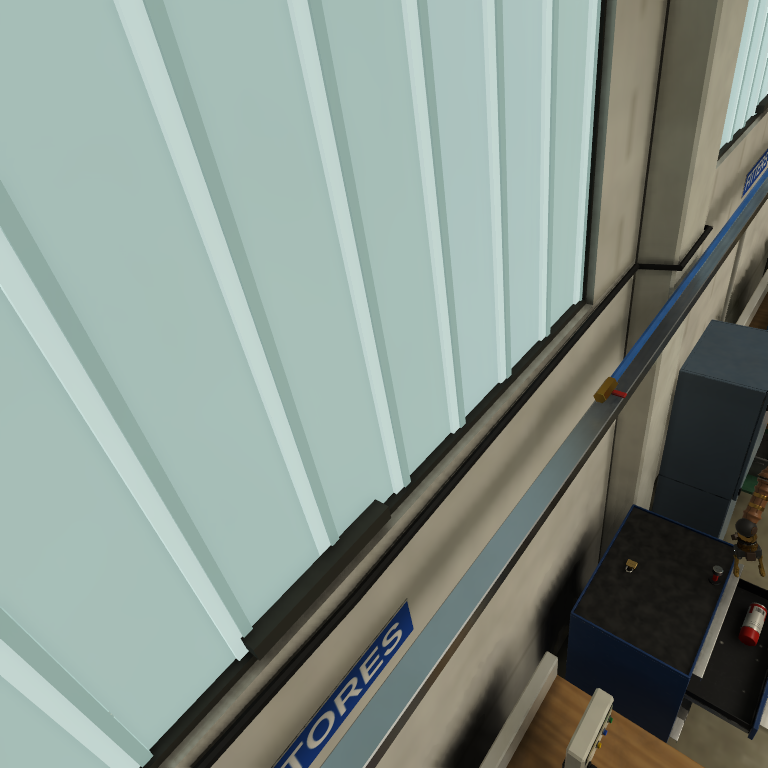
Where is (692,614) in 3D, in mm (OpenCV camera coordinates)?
(1238, 925, 2239)

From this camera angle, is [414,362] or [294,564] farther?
[414,362]

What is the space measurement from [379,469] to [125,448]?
628 millimetres

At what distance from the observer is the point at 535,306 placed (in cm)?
166.8

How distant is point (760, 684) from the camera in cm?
218.4

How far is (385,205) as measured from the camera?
1.029 metres

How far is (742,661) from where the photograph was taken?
2.259 m

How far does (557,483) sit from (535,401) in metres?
0.343

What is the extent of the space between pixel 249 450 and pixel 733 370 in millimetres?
2427

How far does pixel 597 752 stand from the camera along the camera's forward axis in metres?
2.004

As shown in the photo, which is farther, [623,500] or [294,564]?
[623,500]

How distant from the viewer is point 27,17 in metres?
0.549

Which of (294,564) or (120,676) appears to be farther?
(294,564)

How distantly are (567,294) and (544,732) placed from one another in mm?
1612

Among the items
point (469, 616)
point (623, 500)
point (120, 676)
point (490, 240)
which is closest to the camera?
point (120, 676)

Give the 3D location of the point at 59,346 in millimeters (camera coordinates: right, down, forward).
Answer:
(-379, -44, 652)

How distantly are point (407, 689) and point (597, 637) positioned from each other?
4.870 ft

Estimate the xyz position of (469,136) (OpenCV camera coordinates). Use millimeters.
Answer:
(179, -517, 1165)

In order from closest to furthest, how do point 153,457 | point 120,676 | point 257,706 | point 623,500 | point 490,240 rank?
point 153,457 → point 120,676 → point 257,706 → point 490,240 → point 623,500

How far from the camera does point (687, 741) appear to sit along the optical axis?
8.901ft

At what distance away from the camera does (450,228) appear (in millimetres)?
1210

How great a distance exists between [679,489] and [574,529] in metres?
0.791

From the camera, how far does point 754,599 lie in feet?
8.032
